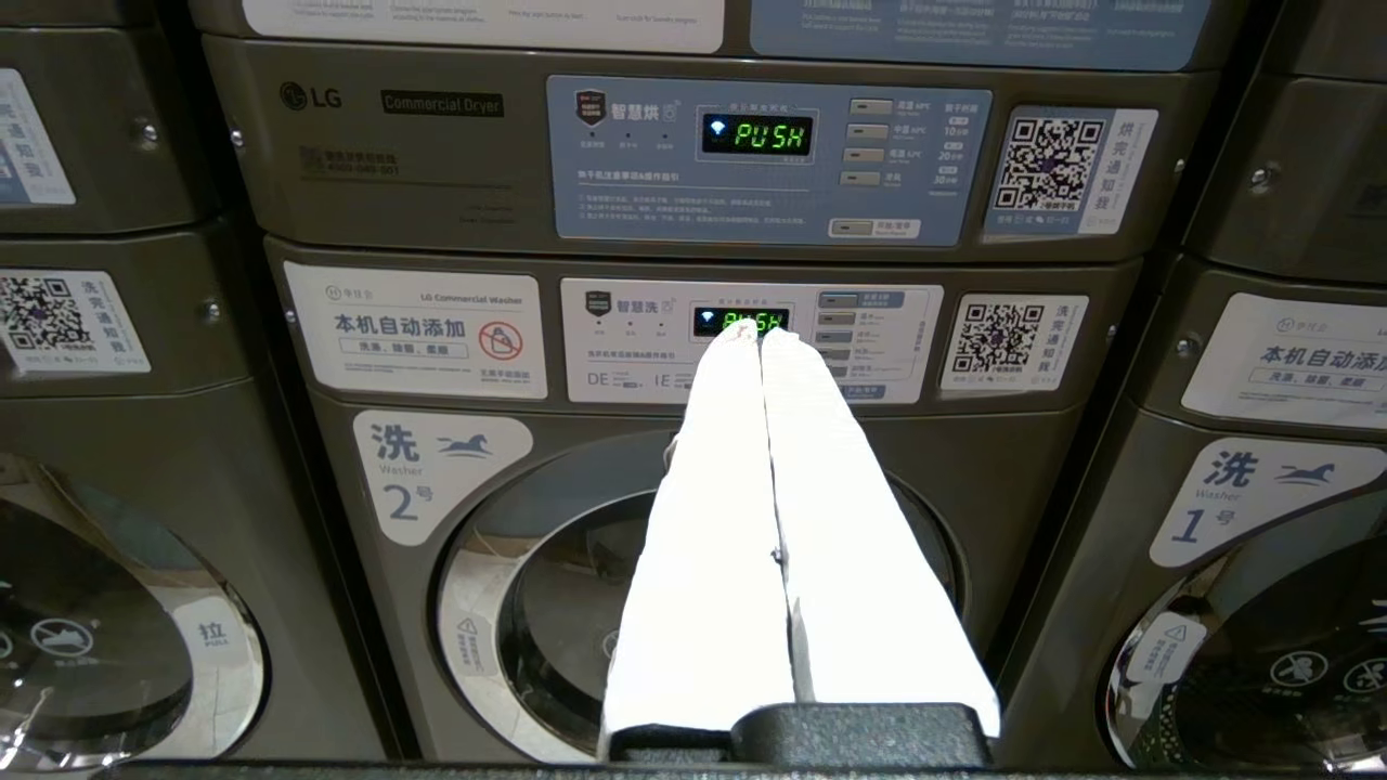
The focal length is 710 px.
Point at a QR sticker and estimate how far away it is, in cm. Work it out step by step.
Pixel: (1052, 142)
Opposite edges: (1039, 210), (1059, 118)
Size in pixels = √((1059 − 1039)² + (210 − 118)²) = 94 px
Actual size ≈ 6.0 cm
Depth = focal length × actual size / size in pixels = 710 × 6.0 / 94 = 45.3 cm
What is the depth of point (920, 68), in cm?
43.3
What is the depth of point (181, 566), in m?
0.66
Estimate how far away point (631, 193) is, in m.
0.47
